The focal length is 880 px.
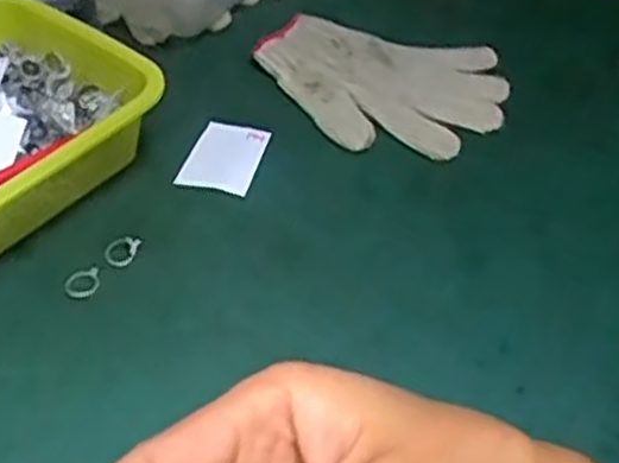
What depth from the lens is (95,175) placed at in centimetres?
61.0

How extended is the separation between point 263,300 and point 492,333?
146mm

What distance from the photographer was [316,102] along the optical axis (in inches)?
27.89

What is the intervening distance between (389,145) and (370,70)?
92 millimetres

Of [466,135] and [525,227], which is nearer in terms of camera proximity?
[525,227]

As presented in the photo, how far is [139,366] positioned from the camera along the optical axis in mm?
534

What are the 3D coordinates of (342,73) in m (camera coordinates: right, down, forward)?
(0.028, -0.133, 0.732)

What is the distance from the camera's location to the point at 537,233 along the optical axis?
587 mm

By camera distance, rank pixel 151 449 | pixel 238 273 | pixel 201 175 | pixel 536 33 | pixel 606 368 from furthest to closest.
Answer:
pixel 536 33, pixel 201 175, pixel 238 273, pixel 606 368, pixel 151 449

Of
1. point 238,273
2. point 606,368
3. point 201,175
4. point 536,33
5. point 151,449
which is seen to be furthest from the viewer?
point 536,33

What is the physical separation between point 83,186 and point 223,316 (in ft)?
0.460

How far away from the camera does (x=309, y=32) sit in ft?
2.497

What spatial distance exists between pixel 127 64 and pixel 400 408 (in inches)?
18.47

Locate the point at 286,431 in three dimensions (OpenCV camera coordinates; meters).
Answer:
(-0.005, 0.048, 0.213)

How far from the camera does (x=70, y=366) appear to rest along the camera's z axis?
1.752 feet

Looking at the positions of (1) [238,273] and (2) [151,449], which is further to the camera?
(1) [238,273]

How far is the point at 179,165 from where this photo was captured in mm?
656

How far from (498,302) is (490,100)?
21.0 cm

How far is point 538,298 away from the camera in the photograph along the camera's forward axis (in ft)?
1.813

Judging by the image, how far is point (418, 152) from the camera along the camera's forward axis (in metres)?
0.670

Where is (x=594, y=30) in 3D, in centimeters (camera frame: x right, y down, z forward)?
(24.5, -17.3, 73.9)

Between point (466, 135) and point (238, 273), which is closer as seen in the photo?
point (238, 273)

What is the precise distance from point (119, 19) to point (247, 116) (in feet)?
0.584
